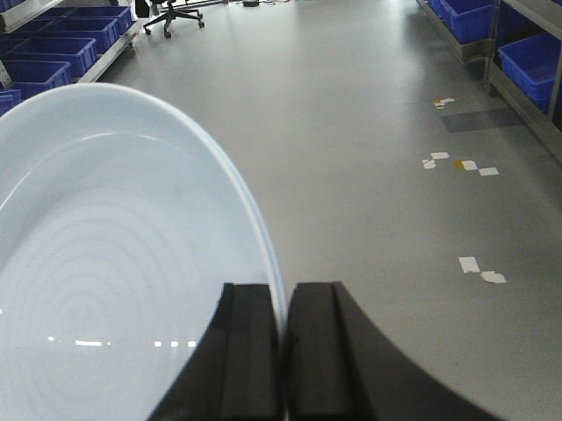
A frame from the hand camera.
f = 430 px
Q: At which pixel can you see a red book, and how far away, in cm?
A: The camera can't see the red book from here.
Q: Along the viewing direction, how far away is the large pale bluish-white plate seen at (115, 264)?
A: 17.2 cm
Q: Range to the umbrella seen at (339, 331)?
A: I can't spot any umbrella.
